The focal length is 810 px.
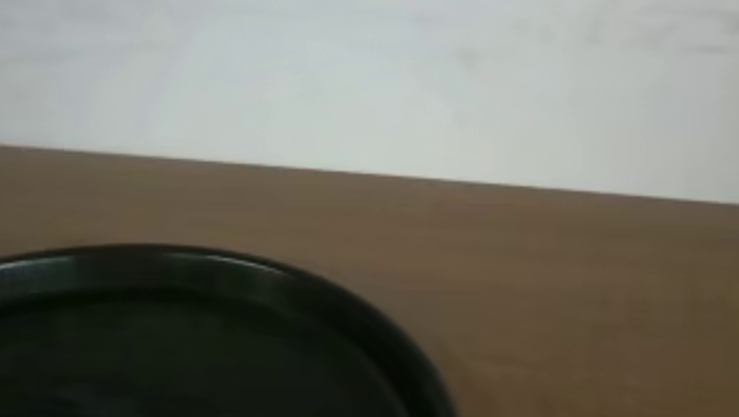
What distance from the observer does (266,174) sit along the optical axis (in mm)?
650

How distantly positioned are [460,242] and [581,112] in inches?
5.70

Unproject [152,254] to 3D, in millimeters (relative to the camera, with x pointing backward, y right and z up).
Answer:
(-484, -129, -28)

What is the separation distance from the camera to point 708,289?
0.478 meters

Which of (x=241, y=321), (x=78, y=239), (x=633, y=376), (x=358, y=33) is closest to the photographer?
(x=633, y=376)

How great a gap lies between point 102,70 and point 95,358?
0.323m

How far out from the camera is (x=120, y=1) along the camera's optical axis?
2.103 ft

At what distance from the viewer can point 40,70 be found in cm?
68.1

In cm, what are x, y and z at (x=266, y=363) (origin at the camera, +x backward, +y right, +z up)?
(-41.3, -5.3, -8.0)

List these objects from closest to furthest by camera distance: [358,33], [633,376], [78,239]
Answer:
[633,376], [78,239], [358,33]

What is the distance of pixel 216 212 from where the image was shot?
0.588 metres

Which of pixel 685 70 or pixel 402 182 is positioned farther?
pixel 402 182

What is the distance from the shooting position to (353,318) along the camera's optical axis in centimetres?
42.0

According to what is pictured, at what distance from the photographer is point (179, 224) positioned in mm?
571

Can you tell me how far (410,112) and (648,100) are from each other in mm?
176

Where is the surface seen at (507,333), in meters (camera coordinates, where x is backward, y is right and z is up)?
(-0.440, 0.076, -0.070)

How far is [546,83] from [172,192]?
29.3 cm

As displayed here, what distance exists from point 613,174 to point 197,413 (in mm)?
375

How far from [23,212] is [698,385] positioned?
1.539 feet

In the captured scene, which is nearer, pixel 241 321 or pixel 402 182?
pixel 241 321

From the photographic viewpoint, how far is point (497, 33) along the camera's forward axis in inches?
23.14

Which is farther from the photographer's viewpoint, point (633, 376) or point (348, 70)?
point (348, 70)

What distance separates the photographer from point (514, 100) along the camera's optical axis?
1.982 feet
